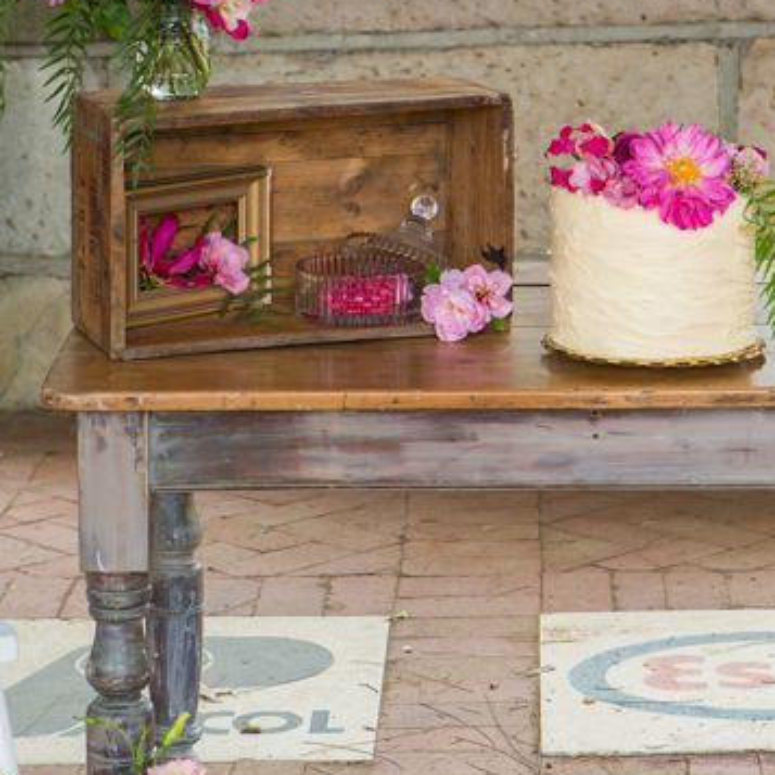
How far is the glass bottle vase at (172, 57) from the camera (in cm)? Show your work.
Endpoints: (194, 12), (163, 103)
Real size: about 13.8 cm
Size in the image = sqrt((194 - 163)^2 + (103 - 12)^2) = 96 px
Focal length: about 2870 px
Depth = focal length * real size / size in the image = 2870 * 13.8 / 96 = 412.6 cm
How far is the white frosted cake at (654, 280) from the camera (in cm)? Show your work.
Endpoints: (550, 278), (756, 278)
Real size: about 28.0 cm
Size in the image = 756 - 550 = 206 px
Depth = focal length * real size / size in the image = 2870 * 28.0 / 206 = 390.1 cm
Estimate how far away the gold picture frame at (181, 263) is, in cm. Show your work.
Endpoints: (196, 173), (196, 324)
Real size: about 21.7 cm
Size in the image = 324 - 173 = 151 px
Depth = focal length * real size / size in the image = 2870 * 21.7 / 151 = 412.4 cm
